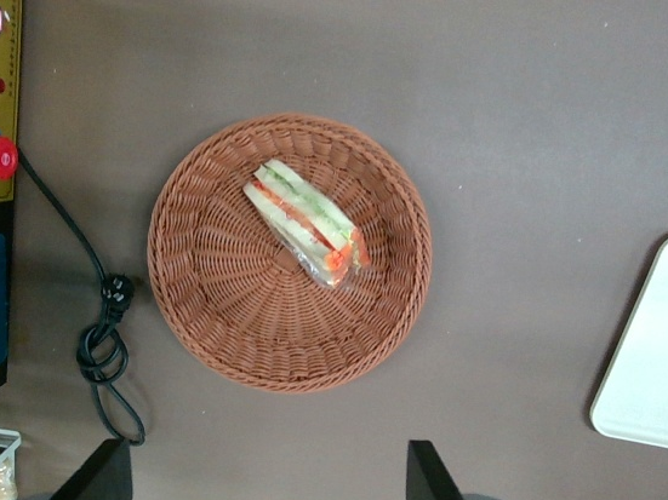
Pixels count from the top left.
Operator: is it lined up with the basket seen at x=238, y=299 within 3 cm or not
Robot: No
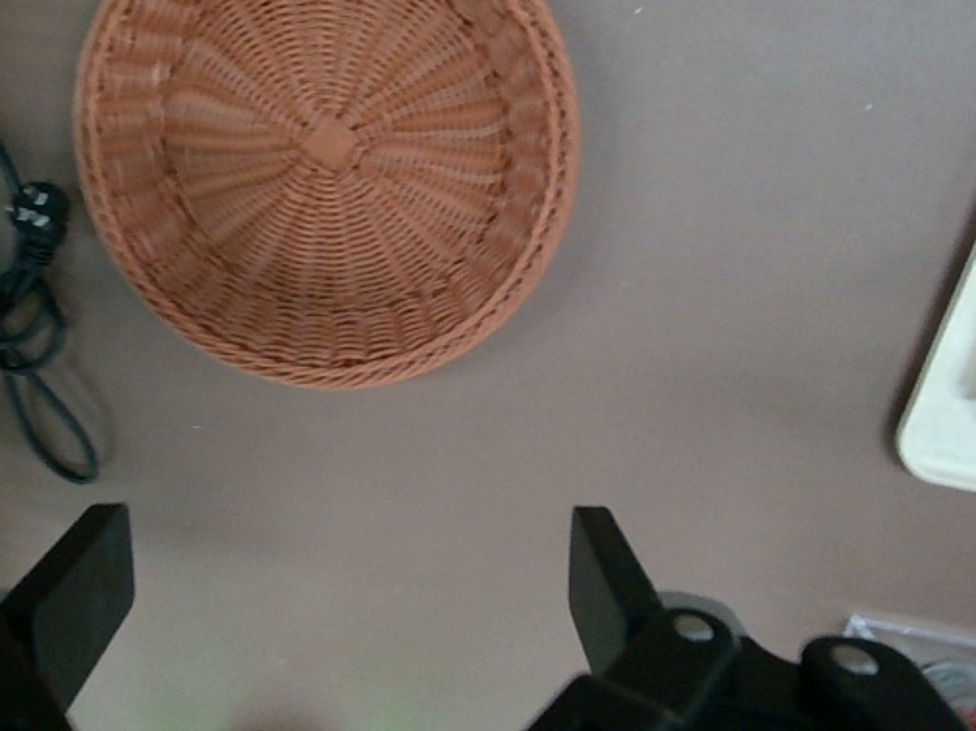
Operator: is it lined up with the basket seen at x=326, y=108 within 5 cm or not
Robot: No
